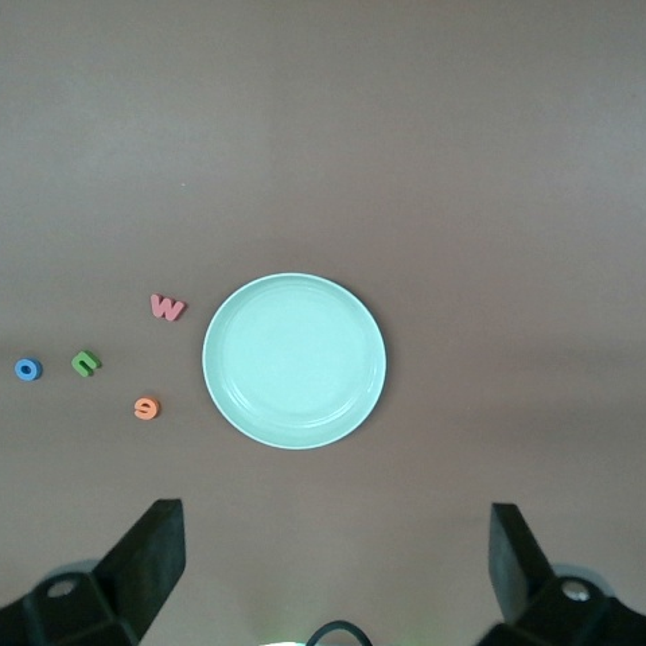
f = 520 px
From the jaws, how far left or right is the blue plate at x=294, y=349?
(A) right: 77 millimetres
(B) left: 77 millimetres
B

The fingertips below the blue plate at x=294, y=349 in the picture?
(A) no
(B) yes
B

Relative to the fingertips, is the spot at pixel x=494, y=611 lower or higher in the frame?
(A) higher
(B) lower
B

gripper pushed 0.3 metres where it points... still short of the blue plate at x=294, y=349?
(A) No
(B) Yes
B

